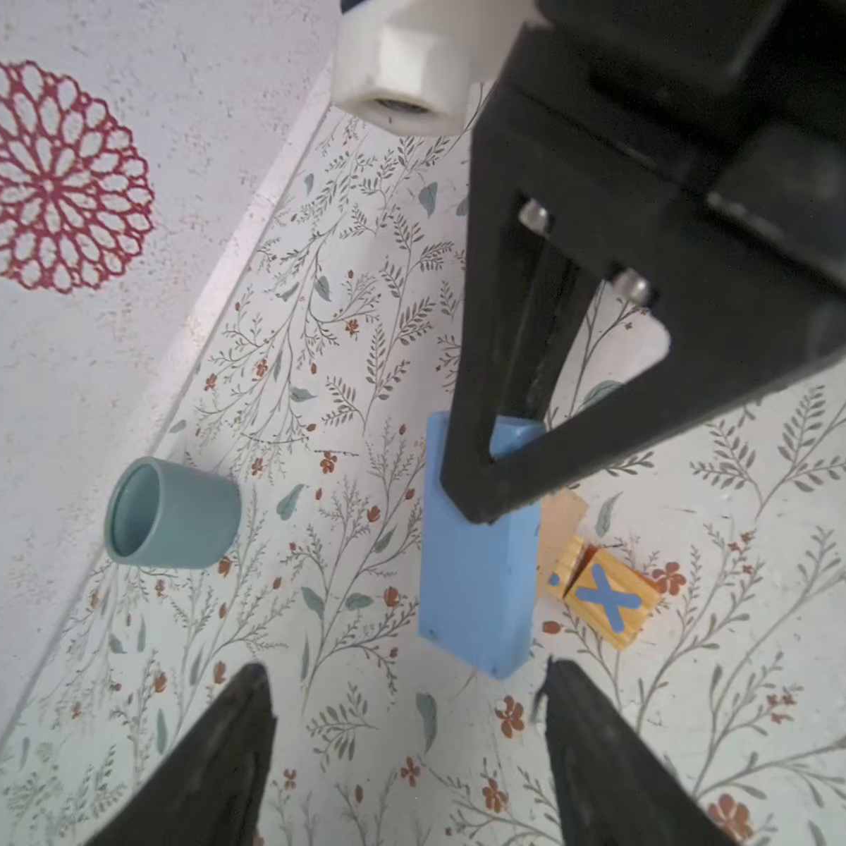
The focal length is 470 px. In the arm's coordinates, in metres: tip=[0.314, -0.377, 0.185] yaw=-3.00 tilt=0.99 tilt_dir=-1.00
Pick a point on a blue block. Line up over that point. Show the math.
Blue block: pixel (476, 612)
Spot straight below the gripper: (482, 677)
Gap right in the picture ~ 0.001 m
Gap up in the picture ~ 0.014 m
Picture right, in the arm's axes = (cos(yaw), sin(yaw)) = (cos(-3.00), sin(-3.00)) = (-0.990, -0.141)
Picture up, in the arm's axes = (-sin(yaw), cos(yaw)) = (0.141, -0.990)
Move = gap right * picture right + gap up * picture up = 0.001 * (-0.990, -0.141) + 0.014 * (0.141, -0.990) = (0.001, -0.014) m
New position = tip + move = (0.314, -0.377) + (0.001, -0.014) = (0.315, -0.391) m
Length of the move = sqrt(0.001**2 + (-0.014)**2) = 0.014 m
Lined up already (within 0.02 m)? 0.014 < 0.02, so yes
